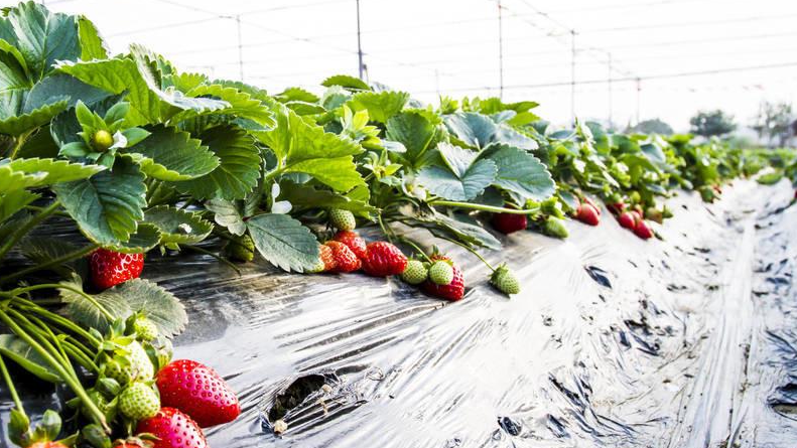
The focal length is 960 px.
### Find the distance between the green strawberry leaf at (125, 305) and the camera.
around 57.1 cm

